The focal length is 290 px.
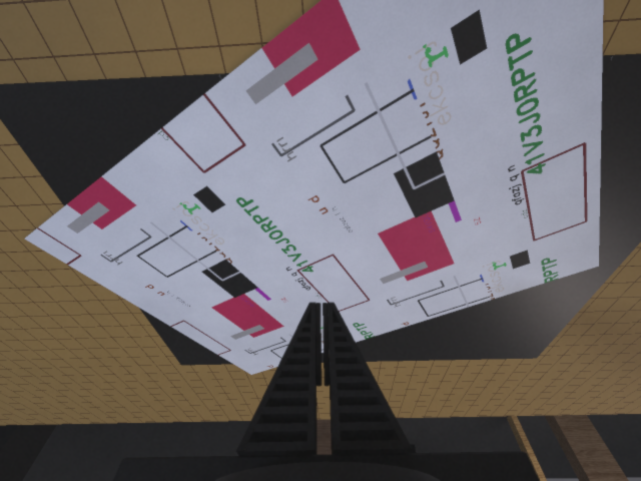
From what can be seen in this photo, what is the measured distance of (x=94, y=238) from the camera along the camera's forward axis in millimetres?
174

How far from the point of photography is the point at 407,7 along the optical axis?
0.103 metres

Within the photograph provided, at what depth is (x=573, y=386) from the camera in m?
0.307

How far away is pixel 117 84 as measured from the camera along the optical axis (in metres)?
0.120

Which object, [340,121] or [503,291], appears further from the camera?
[503,291]

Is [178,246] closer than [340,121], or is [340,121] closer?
[340,121]

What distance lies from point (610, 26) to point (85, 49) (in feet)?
0.659

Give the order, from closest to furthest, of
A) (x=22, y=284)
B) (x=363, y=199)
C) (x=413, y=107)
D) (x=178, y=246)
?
(x=413, y=107), (x=363, y=199), (x=178, y=246), (x=22, y=284)

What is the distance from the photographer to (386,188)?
0.496 ft

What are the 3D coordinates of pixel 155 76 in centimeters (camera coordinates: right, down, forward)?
(-6.8, -6.8, 11.8)

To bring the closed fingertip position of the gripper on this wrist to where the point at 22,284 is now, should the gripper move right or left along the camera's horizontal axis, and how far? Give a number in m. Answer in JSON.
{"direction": "left", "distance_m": 0.210}

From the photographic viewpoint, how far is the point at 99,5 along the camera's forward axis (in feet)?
0.339

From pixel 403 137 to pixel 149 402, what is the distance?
1.290ft

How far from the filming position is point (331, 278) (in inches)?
7.72

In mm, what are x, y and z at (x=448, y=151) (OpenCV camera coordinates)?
(62, -43, 138)

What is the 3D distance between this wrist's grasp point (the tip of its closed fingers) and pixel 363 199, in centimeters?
7.0

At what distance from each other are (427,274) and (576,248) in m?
0.090

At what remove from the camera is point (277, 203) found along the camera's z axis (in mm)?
157

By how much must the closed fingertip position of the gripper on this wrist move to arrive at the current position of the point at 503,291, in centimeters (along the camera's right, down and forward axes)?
(13.0, 1.0, 9.5)

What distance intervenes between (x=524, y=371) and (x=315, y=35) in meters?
0.341

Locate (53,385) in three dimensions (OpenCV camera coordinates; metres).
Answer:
(-0.286, 0.155, 0.306)

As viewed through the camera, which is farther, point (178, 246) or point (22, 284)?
point (22, 284)

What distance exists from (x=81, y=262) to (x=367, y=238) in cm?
18.5

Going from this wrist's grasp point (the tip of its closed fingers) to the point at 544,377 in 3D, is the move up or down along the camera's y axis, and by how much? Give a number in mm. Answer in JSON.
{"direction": "down", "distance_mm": 114}

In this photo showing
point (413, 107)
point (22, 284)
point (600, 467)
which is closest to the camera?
point (413, 107)

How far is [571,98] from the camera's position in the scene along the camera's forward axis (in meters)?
0.123

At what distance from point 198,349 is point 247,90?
225 millimetres
